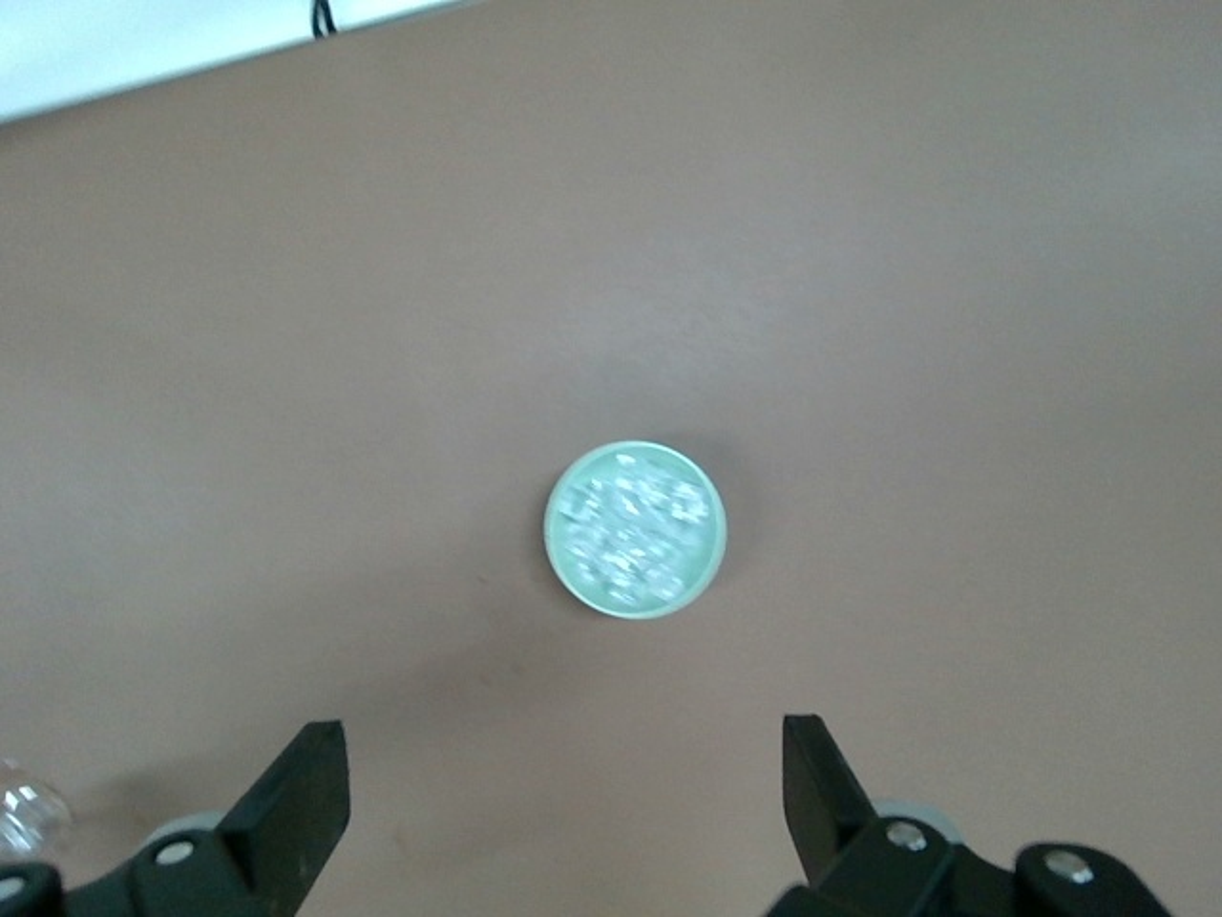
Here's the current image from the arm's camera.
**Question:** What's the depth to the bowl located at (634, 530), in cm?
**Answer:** 58

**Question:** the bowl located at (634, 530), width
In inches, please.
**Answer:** 5

